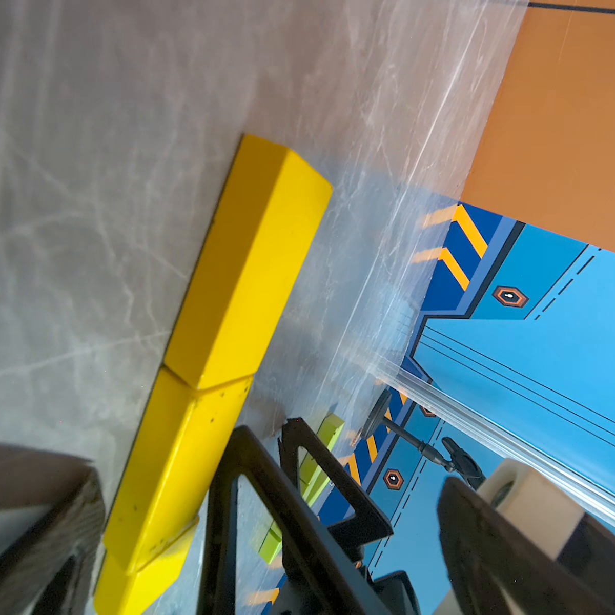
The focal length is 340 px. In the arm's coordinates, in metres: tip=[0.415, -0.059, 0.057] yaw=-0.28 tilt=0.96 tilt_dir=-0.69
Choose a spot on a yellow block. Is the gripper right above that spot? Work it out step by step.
Yellow block: pixel (276, 193)
Where the gripper would land: (209, 440)
Gap right in the image ≈ 0.033 m
Gap up in the image ≈ 0.063 m
Image right, in the arm's axes = (cos(yaw), sin(yaw)) = (cos(-0.28), sin(-0.28)) = (0.961, -0.276)
Image up, in the arm's axes = (-sin(yaw), cos(yaw)) = (0.276, 0.961)
Move = gap right × image right + gap up × image up = 0.033 × (0.961, -0.276) + 0.063 × (0.276, 0.961) = (0.049, 0.051) m
Target = tip + move = (0.415, -0.059) + (0.049, 0.051) = (0.464, -0.008) m
Length of the move = √(0.049² + 0.051²) = 0.071 m
Lined up (within 0.02 m)? 0.071 ≥ 0.02, so no
